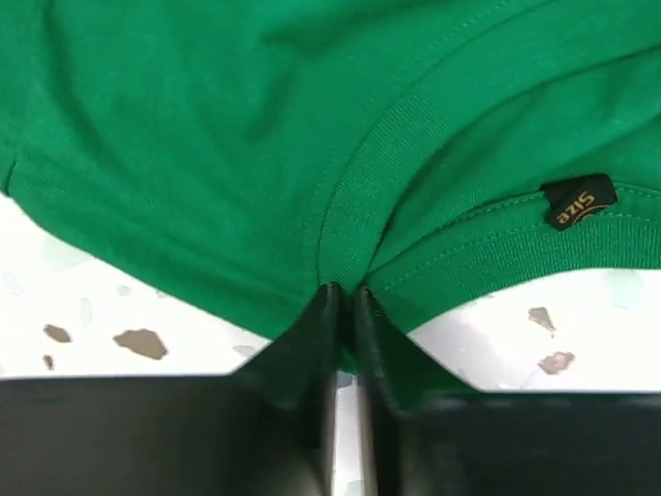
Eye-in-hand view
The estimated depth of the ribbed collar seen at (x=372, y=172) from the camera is 132 millimetres.
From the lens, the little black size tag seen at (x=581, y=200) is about 125 millimetres away.
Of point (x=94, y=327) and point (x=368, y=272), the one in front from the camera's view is point (x=368, y=272).
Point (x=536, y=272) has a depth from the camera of 135 millimetres.
